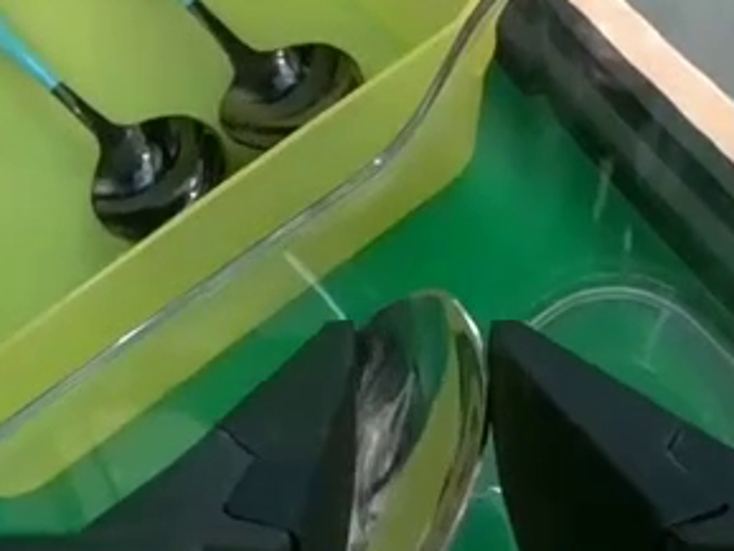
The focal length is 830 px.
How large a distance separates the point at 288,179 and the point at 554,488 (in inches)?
4.17

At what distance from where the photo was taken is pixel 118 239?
24.7cm

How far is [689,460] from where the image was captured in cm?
7.0

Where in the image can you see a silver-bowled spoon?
(417,438)

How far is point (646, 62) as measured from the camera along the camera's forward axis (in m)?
0.21

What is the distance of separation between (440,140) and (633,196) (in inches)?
2.09

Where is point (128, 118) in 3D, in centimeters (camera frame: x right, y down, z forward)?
(-7.7, -5.1, 26.3)

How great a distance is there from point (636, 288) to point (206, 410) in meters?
0.11

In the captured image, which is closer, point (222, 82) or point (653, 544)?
point (653, 544)

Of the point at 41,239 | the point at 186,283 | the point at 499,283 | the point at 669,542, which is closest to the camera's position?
the point at 669,542

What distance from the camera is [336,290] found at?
22.4 centimetres

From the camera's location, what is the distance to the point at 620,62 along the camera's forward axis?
21.4cm

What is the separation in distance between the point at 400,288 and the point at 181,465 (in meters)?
0.15

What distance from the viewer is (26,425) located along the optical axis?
185mm

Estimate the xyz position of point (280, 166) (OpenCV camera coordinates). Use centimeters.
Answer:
(-1.8, -2.3, 17.0)

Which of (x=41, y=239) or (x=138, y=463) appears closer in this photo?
(x=138, y=463)

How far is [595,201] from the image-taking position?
21.7cm

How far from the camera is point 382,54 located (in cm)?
24.7
